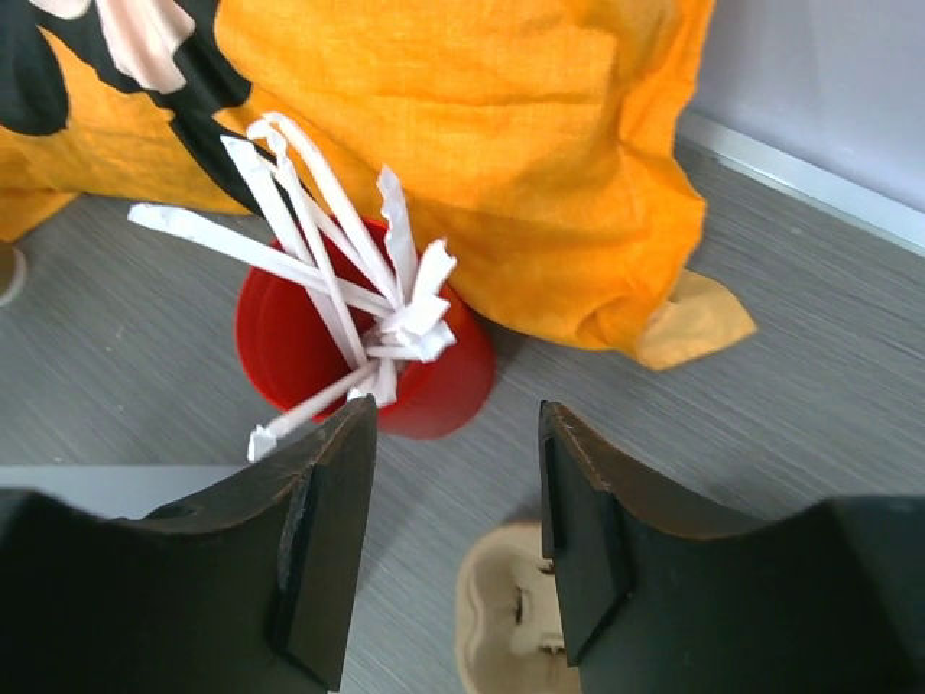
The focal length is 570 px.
1. From the camera, how far is the orange cloth at pixel (522,116)? Give it in millimeters. Number only.
277
2. Which direction and how far sideways to align the fingertips with the orange cloth at pixel (522,116)? Give it in millimeters. Number only. Positive means right.
+30
